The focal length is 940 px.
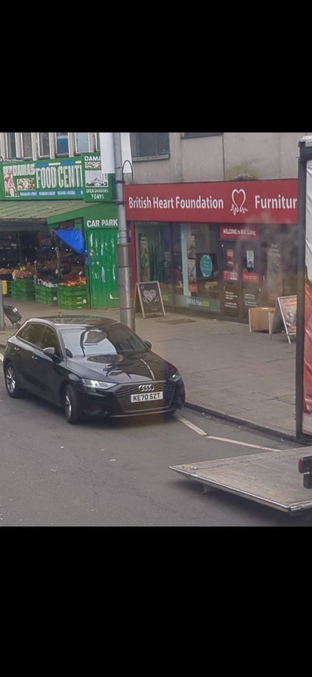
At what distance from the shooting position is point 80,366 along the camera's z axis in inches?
519

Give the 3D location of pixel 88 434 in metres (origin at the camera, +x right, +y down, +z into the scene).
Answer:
(-0.91, 1.29, 12.62)

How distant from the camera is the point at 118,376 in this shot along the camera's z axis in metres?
13.0

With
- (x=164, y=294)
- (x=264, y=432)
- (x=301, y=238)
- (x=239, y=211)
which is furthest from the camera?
(x=164, y=294)

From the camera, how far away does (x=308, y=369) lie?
8.25 m

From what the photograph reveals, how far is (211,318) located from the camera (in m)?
23.4

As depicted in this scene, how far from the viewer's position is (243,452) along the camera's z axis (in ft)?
37.9

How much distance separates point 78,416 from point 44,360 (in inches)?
51.9

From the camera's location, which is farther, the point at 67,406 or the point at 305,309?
the point at 67,406

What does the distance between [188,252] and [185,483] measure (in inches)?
566

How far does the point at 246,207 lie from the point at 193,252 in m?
3.26

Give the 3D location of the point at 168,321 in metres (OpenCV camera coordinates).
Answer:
(0.31, -0.43, 23.43)

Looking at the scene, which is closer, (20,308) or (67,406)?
(67,406)

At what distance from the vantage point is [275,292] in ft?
68.2

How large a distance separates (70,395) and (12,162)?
20.4 m

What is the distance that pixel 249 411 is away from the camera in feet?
44.4

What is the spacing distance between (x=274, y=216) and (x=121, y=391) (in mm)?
8249

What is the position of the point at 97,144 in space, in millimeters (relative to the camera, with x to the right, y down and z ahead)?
(-1735, -5751, 27826)

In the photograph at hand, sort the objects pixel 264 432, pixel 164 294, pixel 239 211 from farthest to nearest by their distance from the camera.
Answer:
pixel 164 294
pixel 239 211
pixel 264 432

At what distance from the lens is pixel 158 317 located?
24.2 meters

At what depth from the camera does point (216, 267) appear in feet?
74.8

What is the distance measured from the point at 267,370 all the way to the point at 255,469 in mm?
7035

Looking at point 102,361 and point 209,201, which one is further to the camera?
point 209,201
